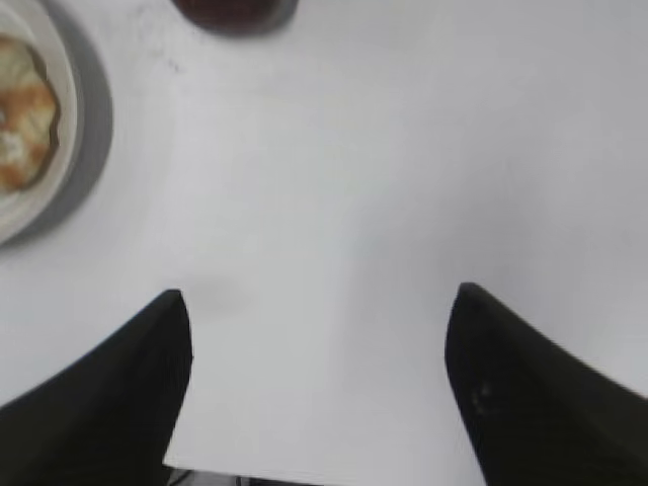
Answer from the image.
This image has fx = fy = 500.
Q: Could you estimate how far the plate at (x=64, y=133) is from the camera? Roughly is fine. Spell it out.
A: thirty-two centimetres
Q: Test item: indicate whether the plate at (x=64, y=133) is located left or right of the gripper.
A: left
